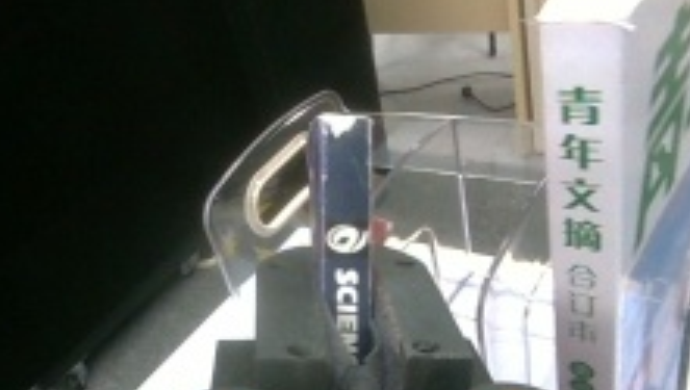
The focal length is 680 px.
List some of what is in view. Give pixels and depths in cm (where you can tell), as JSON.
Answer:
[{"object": "clear acrylic holder", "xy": [270, 188]}, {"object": "thick white book", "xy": [672, 117], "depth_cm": 19.0}, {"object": "thin purple magazine", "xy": [338, 195], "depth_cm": 9.6}]

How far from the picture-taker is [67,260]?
128.3 centimetres

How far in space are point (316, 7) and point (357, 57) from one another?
0.13m

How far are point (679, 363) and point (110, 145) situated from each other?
1223 millimetres

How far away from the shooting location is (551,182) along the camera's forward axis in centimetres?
16.7

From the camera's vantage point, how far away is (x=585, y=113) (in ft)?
0.50

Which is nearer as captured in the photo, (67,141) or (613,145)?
(613,145)

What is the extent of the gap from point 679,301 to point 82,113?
3.930 ft

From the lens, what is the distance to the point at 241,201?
393 mm

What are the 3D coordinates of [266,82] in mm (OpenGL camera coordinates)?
(-179, 251, -1545)

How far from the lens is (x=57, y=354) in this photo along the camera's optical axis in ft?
4.29

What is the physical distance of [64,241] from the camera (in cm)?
126.8

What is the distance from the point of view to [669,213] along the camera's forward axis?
210 millimetres

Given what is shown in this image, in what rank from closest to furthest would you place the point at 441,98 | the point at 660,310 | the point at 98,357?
the point at 660,310 → the point at 98,357 → the point at 441,98

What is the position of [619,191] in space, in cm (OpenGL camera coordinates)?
(6.1, 0.0, -15.9)

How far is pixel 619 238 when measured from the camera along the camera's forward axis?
16.6cm

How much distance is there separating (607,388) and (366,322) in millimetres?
125

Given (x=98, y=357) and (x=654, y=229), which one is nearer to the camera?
(x=654, y=229)
